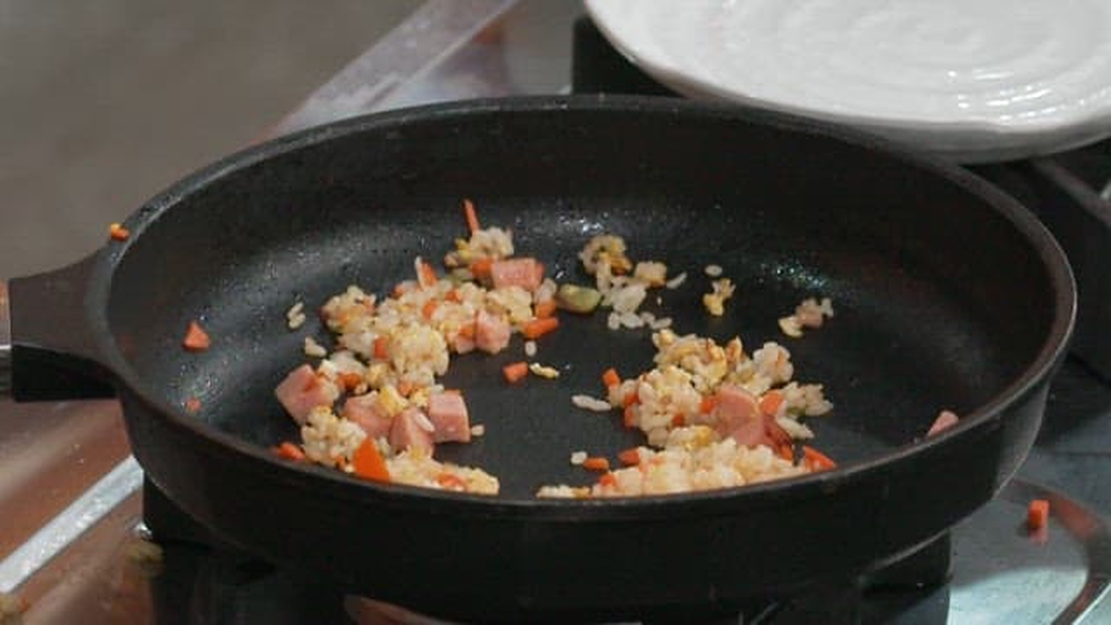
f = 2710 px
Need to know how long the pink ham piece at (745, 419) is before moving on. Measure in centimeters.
2.6
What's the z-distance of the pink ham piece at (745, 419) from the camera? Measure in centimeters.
80.8
